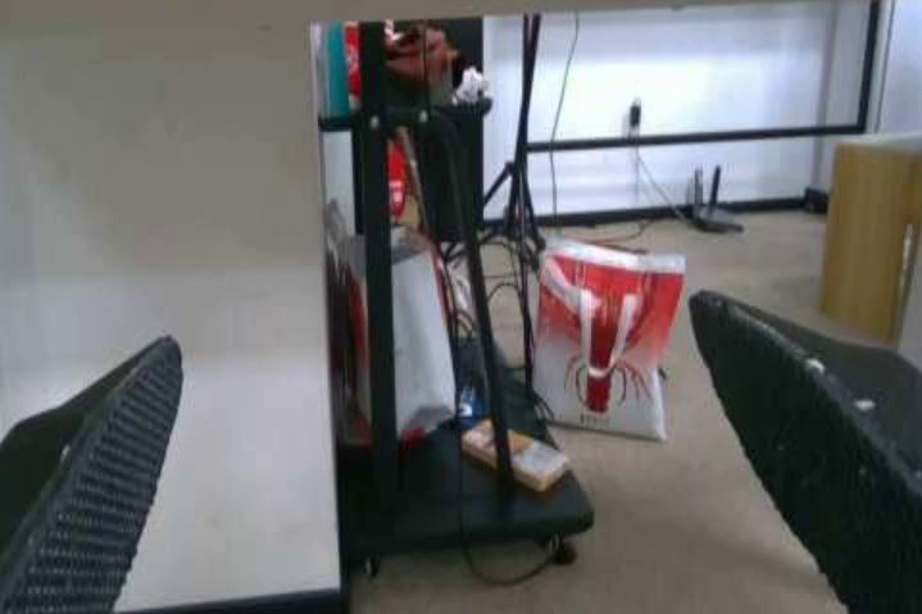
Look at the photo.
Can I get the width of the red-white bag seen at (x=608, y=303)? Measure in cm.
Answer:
26.3
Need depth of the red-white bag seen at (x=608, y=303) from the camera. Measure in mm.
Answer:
1320
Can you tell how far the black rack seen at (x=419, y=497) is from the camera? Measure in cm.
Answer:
107.2
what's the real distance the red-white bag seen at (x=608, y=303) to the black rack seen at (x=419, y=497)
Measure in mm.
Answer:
538
